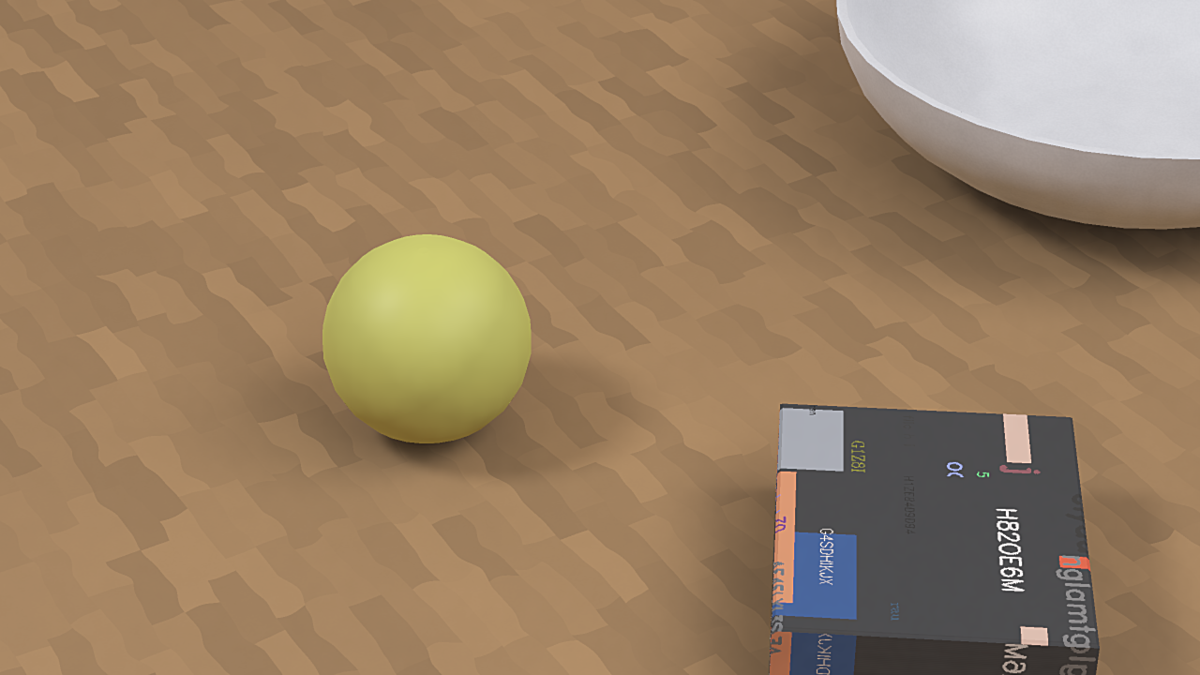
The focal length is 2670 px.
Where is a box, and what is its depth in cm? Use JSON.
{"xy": [929, 545], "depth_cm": 65.3}
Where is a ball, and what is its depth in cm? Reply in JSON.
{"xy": [427, 338], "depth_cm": 69.8}
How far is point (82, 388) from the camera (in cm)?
75.6
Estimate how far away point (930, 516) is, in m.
0.663
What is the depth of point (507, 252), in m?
0.816
